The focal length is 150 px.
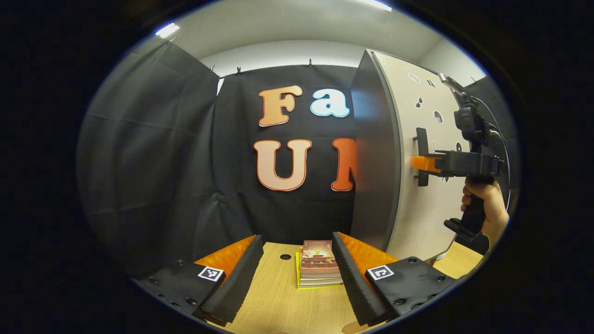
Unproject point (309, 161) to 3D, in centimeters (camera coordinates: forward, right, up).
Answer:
(76.4, 4.9, 4.8)

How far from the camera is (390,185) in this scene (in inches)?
12.30

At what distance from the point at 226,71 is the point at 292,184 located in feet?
3.588

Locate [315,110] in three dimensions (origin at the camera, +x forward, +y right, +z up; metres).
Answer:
(0.776, 0.087, 0.375)

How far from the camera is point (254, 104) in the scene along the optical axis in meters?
0.801

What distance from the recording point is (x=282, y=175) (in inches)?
30.76

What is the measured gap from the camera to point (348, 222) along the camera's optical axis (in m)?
0.750

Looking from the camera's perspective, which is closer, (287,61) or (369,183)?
(369,183)

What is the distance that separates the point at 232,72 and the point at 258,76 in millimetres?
265

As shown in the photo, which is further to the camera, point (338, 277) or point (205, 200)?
point (205, 200)

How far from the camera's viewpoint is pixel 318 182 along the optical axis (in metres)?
0.760

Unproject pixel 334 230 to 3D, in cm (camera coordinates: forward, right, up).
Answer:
(76.3, 19.4, -38.7)

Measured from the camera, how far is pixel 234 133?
2.617 feet

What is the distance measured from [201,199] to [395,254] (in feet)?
2.872

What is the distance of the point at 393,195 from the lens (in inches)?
11.72

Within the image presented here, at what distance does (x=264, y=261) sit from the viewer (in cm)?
56.4

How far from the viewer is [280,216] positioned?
0.788 meters

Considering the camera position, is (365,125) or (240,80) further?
(240,80)

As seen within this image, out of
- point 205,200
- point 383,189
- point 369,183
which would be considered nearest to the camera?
point 383,189

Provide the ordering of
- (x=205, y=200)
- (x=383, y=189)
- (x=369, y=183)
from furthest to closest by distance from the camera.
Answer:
(x=205, y=200), (x=369, y=183), (x=383, y=189)

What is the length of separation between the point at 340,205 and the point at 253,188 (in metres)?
0.486

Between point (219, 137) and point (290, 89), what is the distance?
0.535m

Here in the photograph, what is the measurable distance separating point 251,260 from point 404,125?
1.340ft
